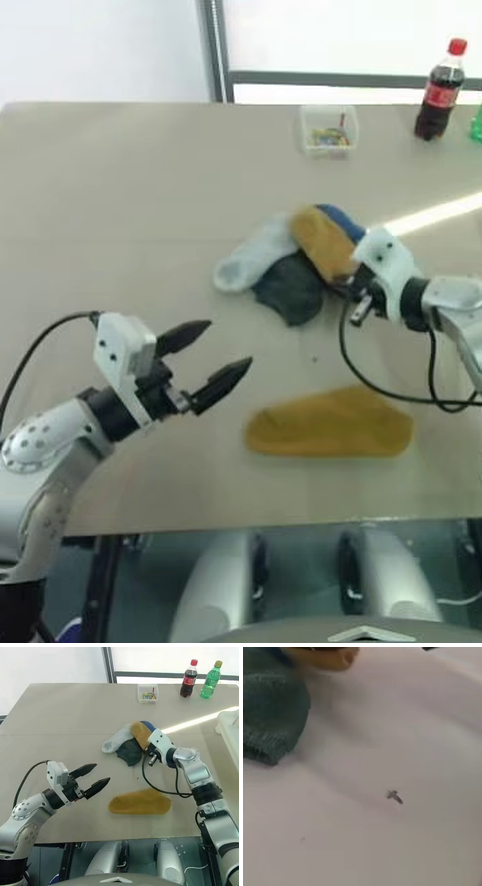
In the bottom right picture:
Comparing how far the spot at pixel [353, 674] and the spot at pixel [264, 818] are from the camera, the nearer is the spot at pixel [264, 818].
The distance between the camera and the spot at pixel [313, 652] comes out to 27.6 cm.
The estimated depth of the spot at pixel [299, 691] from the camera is 24.2 cm.
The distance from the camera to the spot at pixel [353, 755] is 24.6 cm.
